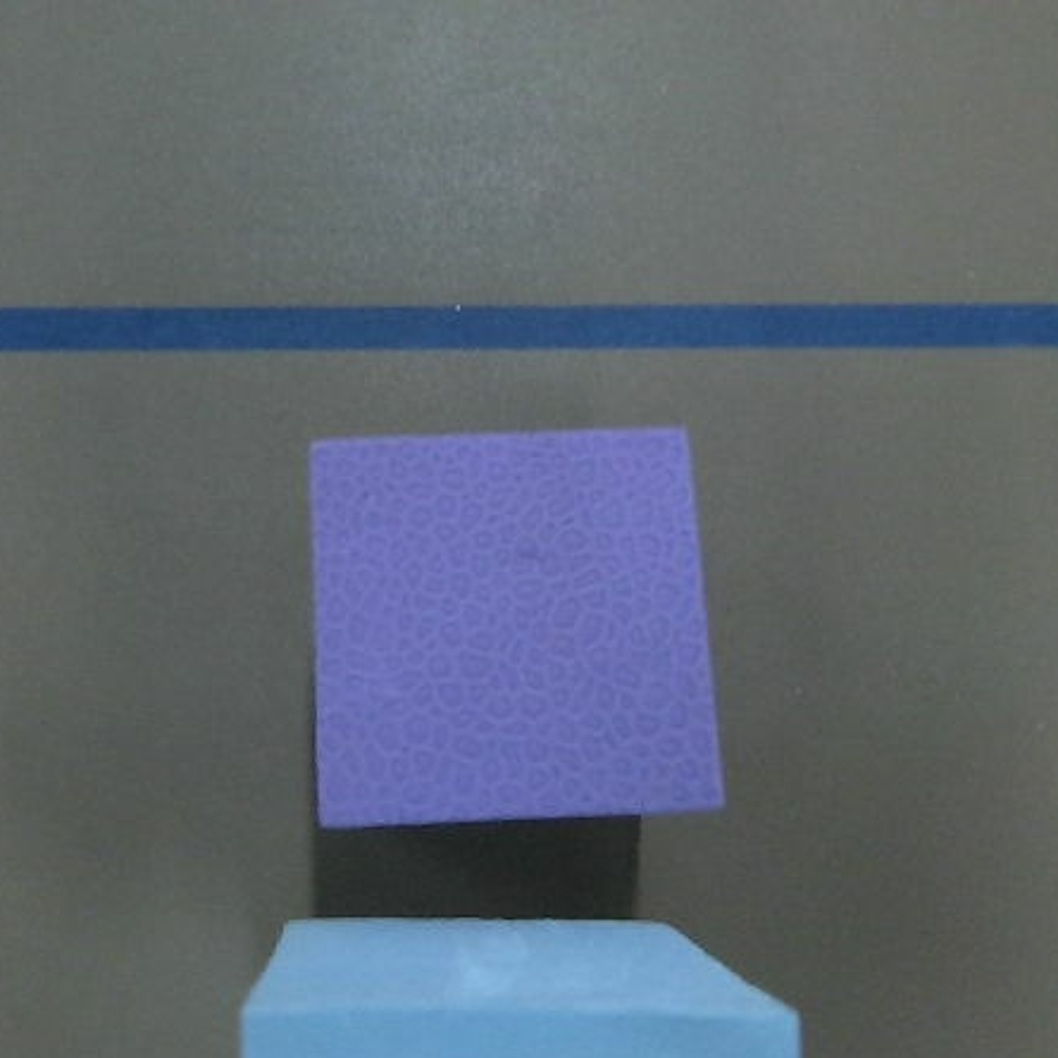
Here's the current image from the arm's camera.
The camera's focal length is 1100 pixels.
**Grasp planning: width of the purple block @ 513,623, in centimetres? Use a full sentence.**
For the purple block @ 513,623, the width is 6.0 cm.

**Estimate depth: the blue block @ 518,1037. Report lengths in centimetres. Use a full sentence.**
The distance from the camera to the blue block @ 518,1037 is 12.8 cm.

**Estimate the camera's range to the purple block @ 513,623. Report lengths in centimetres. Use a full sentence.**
The camera is separated from the purple block @ 513,623 by 16.9 cm.

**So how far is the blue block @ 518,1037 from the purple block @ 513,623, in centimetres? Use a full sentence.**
distance from the blue block @ 518,1037 to the purple block @ 513,623 is roughly 6.2 cm

